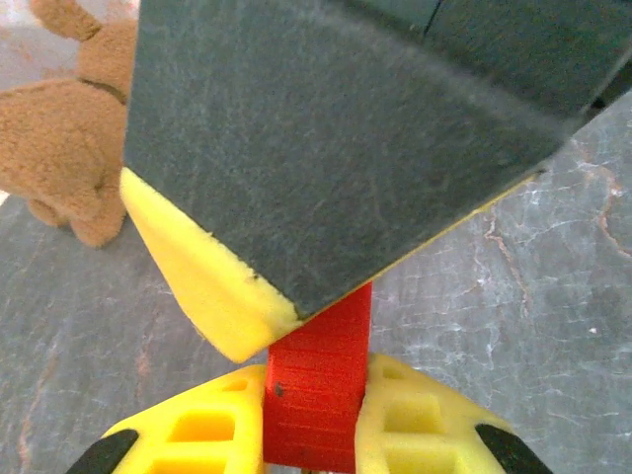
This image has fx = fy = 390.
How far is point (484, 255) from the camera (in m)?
0.259
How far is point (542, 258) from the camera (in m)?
0.246
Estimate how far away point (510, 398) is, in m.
0.215
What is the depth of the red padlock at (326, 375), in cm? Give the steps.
True span: about 1.9 cm
Edges: (267, 369), (365, 379)
Apparent span = sqrt((365 - 267)^2 + (379 - 369)^2) = 99 px
Depth = focal length * true span / apparent span = 390 * 1.9 / 99 = 7.5 cm
